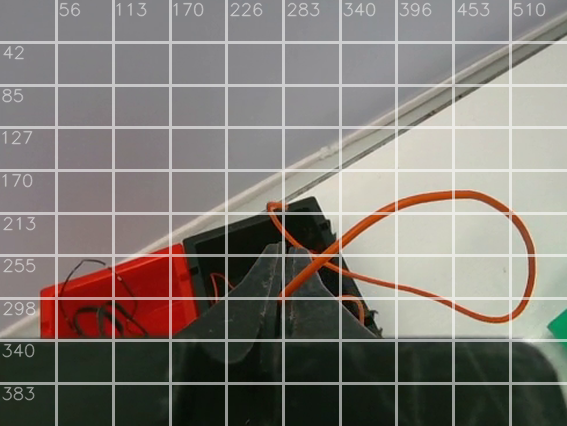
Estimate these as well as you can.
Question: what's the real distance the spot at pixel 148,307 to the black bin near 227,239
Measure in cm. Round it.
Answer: 10 centimeters

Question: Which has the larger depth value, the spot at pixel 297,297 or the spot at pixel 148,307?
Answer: The spot at pixel 148,307

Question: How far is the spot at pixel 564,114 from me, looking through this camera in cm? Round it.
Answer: 51 centimeters

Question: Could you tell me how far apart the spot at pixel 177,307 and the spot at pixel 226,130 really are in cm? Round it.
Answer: 17 centimeters

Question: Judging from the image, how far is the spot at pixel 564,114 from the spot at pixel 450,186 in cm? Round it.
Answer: 18 centimeters

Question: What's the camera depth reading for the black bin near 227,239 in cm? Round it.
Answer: 39 centimeters

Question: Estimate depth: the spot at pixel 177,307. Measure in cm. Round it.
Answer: 43 centimeters

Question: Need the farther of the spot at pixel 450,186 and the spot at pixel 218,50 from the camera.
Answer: The spot at pixel 450,186

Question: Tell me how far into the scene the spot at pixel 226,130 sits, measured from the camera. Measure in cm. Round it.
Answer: 44 centimeters

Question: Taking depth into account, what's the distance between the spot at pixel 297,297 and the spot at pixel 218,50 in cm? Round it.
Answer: 32 centimeters

